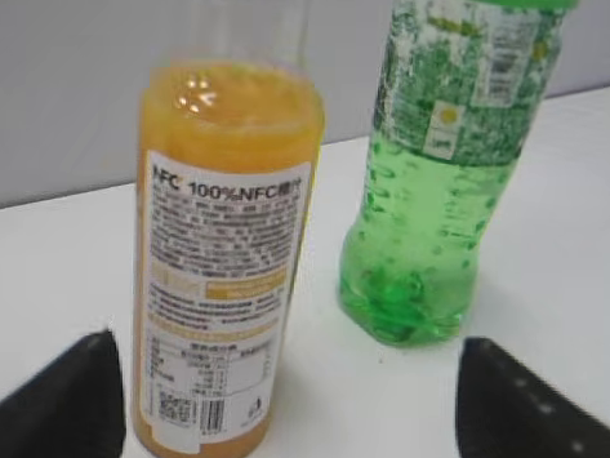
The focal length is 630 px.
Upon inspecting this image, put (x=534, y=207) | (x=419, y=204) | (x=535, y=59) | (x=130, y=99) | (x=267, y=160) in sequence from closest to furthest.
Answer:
1. (x=267, y=160)
2. (x=535, y=59)
3. (x=419, y=204)
4. (x=130, y=99)
5. (x=534, y=207)

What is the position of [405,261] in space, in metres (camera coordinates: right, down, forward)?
(0.042, 0.013, 0.269)

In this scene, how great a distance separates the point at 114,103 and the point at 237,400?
7.82 inches

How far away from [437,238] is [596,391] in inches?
4.03

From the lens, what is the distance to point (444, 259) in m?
0.266

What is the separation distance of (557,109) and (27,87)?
45.5 cm

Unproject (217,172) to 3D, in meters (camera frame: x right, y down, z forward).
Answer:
(-0.022, -0.014, 0.158)

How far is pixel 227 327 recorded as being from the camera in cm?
18.4

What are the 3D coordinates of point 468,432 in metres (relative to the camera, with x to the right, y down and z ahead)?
(0.029, 0.036, 0.115)

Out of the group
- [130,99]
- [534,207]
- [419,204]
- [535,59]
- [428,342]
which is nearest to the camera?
[535,59]

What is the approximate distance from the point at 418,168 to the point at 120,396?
15.5cm

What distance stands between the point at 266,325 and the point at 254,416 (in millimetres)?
42

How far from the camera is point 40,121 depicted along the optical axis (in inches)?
12.60

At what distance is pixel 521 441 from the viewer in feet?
0.307

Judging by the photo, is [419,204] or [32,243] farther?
[32,243]

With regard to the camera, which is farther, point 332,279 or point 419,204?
point 332,279

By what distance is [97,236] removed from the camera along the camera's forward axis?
324 millimetres

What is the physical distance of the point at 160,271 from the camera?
0.582ft

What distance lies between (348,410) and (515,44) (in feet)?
0.484

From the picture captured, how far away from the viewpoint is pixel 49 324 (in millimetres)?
267

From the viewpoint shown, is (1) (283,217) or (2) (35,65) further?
(2) (35,65)

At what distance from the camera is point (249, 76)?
16.2cm

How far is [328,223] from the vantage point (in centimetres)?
36.8
